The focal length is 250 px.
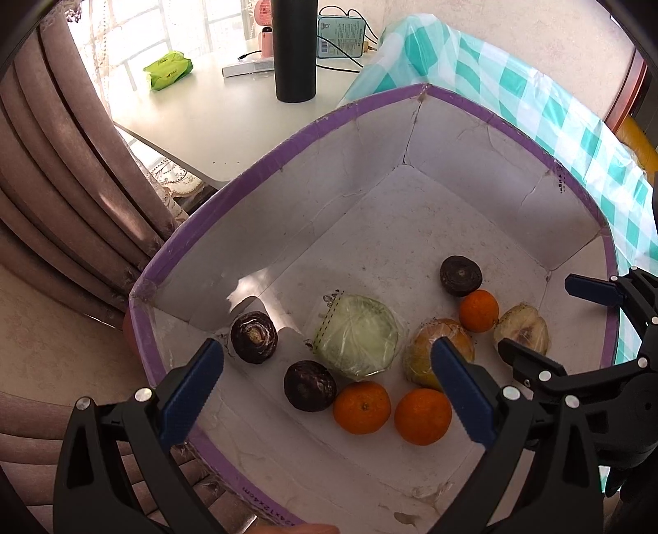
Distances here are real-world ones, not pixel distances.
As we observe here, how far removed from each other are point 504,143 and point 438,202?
10.9 centimetres

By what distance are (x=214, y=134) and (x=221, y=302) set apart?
26.4cm

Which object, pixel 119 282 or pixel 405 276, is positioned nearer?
pixel 405 276

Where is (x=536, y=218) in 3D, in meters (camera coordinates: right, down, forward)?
(0.236, -0.059, 0.213)

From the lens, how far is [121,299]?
0.529 meters

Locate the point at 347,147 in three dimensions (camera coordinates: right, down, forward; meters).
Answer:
(0.016, -0.101, 0.191)

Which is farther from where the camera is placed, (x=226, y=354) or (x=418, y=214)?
(x=418, y=214)

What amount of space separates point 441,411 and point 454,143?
0.859 feet

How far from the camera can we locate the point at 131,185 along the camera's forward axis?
426mm

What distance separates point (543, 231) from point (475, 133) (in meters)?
0.137

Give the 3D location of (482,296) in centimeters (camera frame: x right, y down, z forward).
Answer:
(13.1, 2.2, 18.7)

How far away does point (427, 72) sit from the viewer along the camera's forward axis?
232 mm

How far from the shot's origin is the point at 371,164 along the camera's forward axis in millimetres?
238

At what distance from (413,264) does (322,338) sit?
0.122m

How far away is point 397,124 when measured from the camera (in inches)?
8.56

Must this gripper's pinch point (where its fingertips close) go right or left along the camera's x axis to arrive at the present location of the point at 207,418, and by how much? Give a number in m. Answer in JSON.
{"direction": "left", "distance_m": 0.057}

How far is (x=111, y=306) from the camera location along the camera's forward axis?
1.691 ft

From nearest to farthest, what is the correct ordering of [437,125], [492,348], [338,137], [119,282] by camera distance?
[338,137] < [492,348] < [437,125] < [119,282]

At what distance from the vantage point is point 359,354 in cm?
16.3

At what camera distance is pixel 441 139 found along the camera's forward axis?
237 mm

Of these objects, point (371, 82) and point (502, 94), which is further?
point (502, 94)

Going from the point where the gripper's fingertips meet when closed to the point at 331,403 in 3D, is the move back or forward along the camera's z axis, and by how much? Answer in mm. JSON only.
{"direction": "forward", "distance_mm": 37}

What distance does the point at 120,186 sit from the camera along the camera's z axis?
40.3 cm

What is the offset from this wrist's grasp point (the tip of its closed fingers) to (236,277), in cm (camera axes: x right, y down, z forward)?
(-6.7, -3.0, 4.8)

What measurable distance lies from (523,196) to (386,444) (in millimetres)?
285

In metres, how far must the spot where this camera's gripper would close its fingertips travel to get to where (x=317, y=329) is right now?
0.040

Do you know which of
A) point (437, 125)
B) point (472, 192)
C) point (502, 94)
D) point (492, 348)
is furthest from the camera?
point (502, 94)
